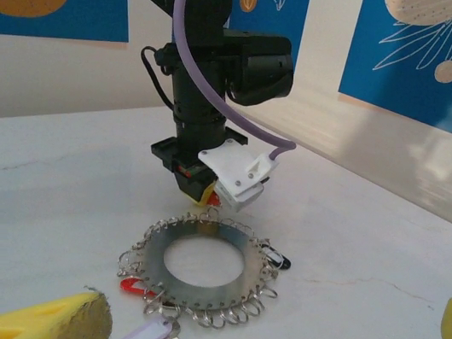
the pale-tagged key @ (147, 338) lateral offset from jaws = Left 4.2 in
the grey plate @ (248, 271) distance along gripper axis = 8.6 in
sideways offset of the red tag @ (130, 285) from fingertips = Left 5.4 in
gripper lateral delta to the dark-headed key @ (281, 261) = Right 0.3 in
